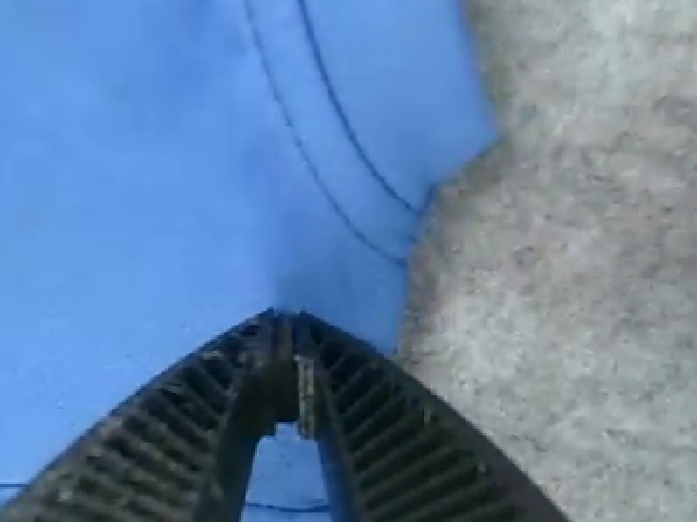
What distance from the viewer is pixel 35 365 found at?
0.479ft

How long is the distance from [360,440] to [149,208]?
0.054 metres

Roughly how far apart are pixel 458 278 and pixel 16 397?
8.5cm

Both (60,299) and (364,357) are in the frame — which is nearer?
(364,357)

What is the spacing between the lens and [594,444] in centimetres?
14.8

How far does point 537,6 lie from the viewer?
0.377 feet

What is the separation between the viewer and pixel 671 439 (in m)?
0.146

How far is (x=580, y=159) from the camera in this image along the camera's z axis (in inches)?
4.90

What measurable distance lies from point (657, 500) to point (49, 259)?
0.392ft

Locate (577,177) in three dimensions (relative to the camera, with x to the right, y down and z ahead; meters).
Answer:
(0.036, -0.013, 0.126)

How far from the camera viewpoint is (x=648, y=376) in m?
0.141

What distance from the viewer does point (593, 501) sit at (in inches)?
6.04

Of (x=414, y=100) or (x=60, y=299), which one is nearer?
(x=414, y=100)

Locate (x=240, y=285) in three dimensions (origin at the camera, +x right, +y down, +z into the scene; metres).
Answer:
(-0.018, 0.004, 0.135)

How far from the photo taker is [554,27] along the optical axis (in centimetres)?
11.6

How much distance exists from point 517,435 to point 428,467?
0.056 meters

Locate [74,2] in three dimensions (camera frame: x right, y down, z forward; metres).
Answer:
(-0.040, -0.038, 0.116)

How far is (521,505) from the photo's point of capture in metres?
0.090

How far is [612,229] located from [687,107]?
0.022 m

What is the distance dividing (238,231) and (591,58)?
0.201ft

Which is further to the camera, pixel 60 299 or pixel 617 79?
pixel 60 299
